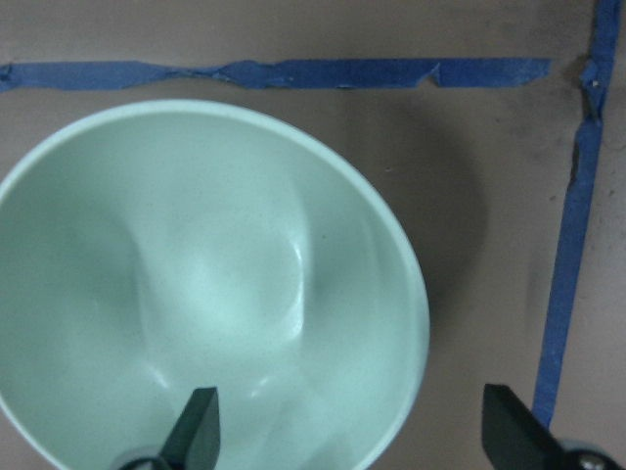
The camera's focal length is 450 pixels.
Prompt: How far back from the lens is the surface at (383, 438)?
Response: 13.9 cm.

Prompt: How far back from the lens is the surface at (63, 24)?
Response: 16.0 cm.

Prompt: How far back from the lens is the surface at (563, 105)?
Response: 16.3 cm.

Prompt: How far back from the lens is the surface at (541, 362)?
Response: 19.3 cm.

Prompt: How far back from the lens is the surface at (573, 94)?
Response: 16.2 cm.

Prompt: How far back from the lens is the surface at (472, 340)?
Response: 19.1 cm.

